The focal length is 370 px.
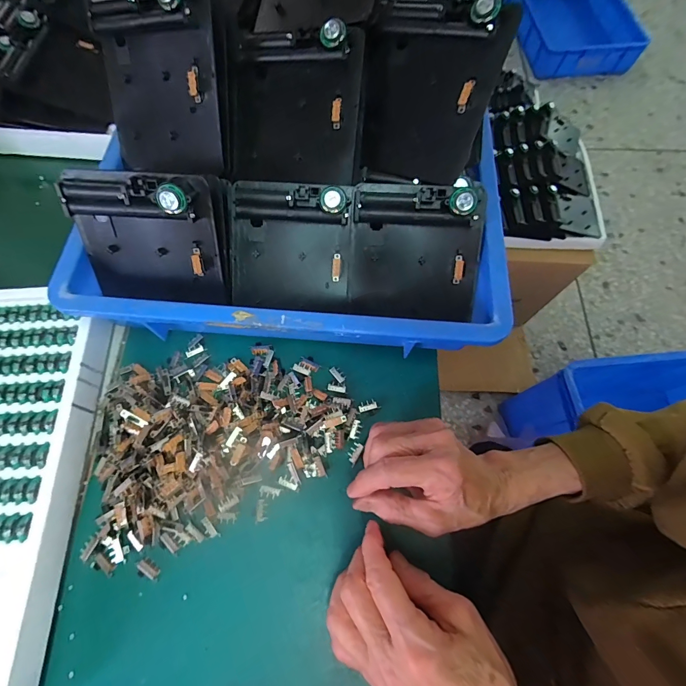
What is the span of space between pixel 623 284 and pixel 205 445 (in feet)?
4.92

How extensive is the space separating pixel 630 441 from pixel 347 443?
0.22 meters

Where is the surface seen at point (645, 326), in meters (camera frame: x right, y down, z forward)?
(0.993, -0.057, 1.243)

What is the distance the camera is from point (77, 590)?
27.9 centimetres

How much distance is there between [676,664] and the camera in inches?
7.97

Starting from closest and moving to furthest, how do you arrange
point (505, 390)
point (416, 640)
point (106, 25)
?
point (416, 640) → point (106, 25) → point (505, 390)

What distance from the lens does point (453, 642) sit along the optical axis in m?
0.23

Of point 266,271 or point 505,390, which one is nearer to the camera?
point 266,271

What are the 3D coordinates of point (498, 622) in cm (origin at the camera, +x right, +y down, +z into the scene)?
(16.2, 29.2, 40.0)

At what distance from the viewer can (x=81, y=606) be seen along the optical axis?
277 millimetres

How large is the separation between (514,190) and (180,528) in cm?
89.0

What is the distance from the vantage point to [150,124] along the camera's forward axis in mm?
313

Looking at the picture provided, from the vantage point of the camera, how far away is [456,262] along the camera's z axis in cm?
31.5

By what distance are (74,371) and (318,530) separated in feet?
0.78

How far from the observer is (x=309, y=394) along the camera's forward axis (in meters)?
0.33

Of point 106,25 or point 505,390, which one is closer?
point 106,25

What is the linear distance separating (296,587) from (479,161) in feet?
1.29

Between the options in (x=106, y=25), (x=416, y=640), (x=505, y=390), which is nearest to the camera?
(x=416, y=640)

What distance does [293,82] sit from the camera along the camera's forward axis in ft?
1.00

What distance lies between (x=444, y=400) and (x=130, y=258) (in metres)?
0.98

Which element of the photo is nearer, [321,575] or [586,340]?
[321,575]

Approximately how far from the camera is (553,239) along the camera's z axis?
2.738ft

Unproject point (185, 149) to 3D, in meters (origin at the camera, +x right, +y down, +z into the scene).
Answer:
(-0.136, -0.167, 0.313)
